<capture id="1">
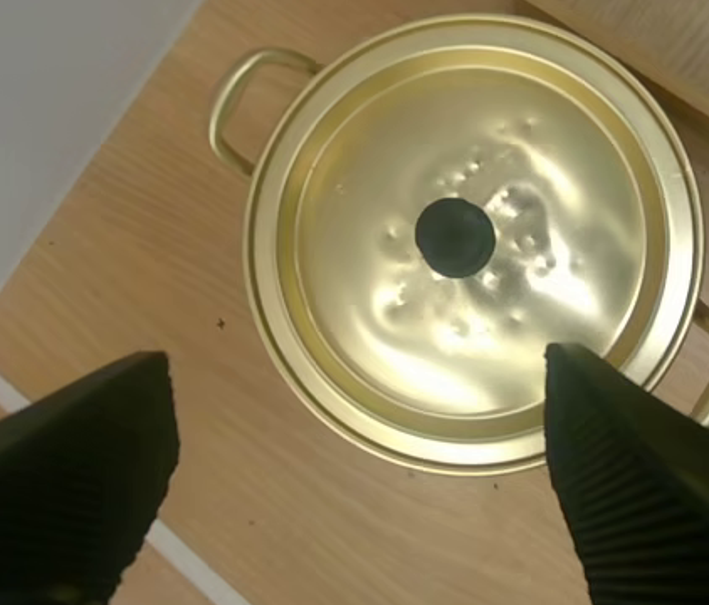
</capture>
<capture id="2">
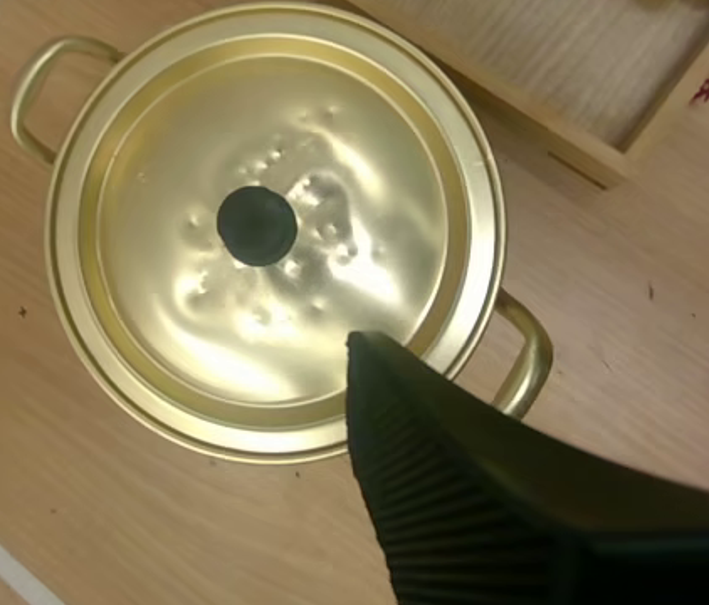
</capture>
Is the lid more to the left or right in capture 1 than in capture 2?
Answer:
right
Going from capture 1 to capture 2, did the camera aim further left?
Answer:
no
